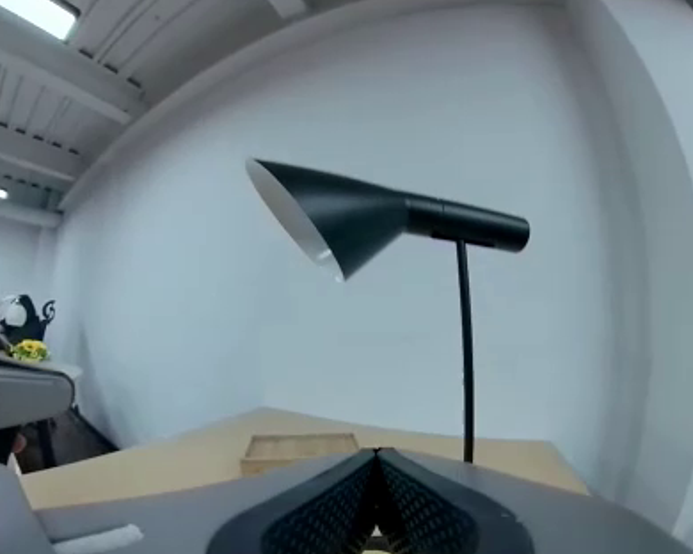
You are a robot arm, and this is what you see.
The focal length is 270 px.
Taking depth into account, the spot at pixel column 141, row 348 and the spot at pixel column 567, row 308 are 84.2 inches apart.
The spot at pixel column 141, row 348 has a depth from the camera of 57.3 inches.
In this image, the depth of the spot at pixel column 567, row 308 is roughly 24.6 inches.
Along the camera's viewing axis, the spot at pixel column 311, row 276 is 38.8 inches out.
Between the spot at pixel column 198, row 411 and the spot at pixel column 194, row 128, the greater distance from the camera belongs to the spot at pixel column 194, row 128.
